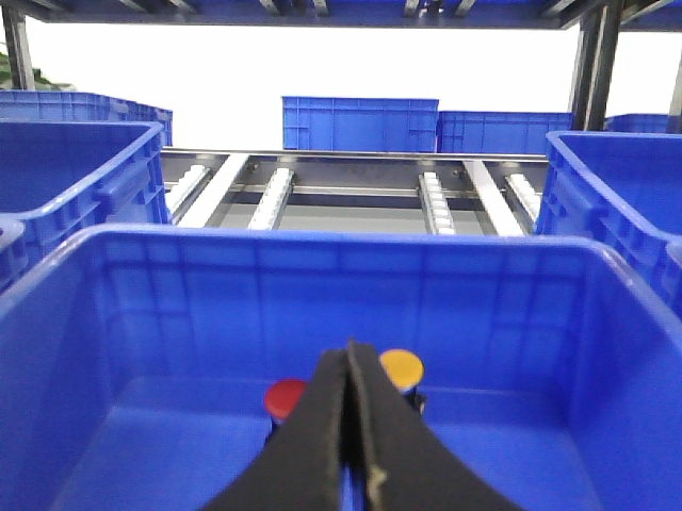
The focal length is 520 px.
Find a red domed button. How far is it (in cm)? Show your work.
Position in the image: (282, 394)
Edges: (270, 415), (293, 378)
Size in the image = √((293 − 270)² + (415 − 378)²) = 44 px
Real size ≈ 3.4 cm
Distance from the camera = focal length × real size ÷ size in the image = 520 × 3.4 ÷ 44 = 40.2 cm
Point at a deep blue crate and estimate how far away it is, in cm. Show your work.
Position in the image: (318, 122)
Edges: (283, 123), (434, 126)
Size in the image = √((434 − 283)² + (126 − 123)²) = 151 px
Real size ≈ 42.4 cm
Distance from the camera = focal length × real size ÷ size in the image = 520 × 42.4 ÷ 151 = 146.0 cm
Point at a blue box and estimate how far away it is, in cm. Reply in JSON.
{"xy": [147, 335], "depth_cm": 48.4}
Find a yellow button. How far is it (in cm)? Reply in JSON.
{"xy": [403, 366], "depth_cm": 41.0}
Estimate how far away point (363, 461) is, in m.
0.078
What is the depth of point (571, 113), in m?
1.781
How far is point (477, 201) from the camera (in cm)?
93.9
